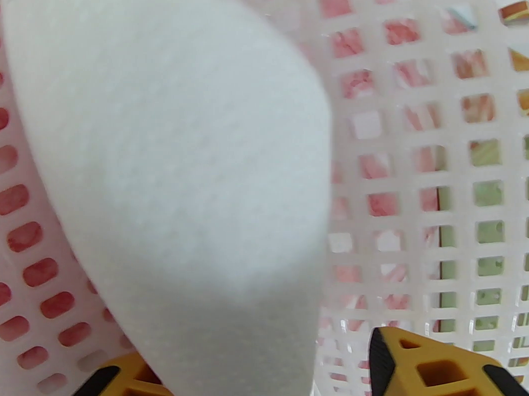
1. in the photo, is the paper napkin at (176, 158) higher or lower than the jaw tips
Higher
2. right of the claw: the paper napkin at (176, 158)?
No
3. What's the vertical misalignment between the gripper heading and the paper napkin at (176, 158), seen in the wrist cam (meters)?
0.065 metres up
